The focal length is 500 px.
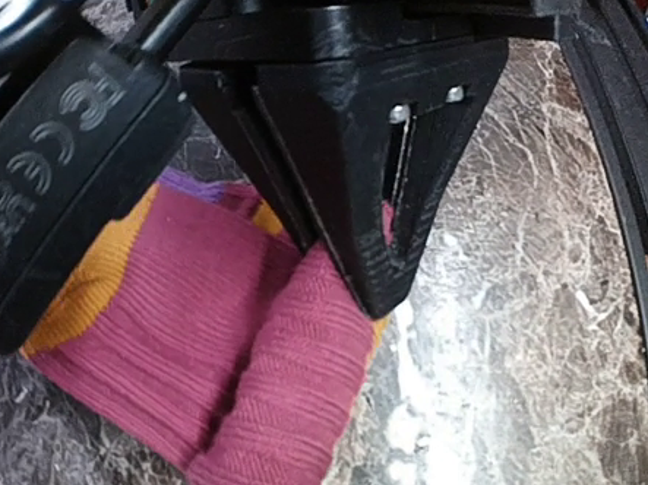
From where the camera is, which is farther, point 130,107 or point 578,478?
point 578,478

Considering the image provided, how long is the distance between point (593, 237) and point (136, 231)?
0.17 metres

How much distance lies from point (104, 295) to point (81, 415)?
40mm

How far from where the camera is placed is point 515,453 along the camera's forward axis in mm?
141

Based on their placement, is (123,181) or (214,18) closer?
(123,181)

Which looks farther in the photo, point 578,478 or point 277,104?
point 578,478

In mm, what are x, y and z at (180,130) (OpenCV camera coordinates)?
(-20, -16, 69)

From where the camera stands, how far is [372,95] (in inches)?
3.32

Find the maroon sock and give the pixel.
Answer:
[239, 371]

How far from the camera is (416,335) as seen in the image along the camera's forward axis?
0.15m

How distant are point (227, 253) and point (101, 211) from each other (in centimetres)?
8.5

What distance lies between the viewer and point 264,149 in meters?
0.10

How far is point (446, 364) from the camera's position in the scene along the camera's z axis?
152mm

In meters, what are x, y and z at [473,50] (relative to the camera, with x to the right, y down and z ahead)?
(0.034, -0.042, 0.103)

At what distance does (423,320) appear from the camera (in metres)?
0.16

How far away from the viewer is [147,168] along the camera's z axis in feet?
0.21

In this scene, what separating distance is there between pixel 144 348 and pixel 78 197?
8.0 cm

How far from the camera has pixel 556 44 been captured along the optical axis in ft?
0.76
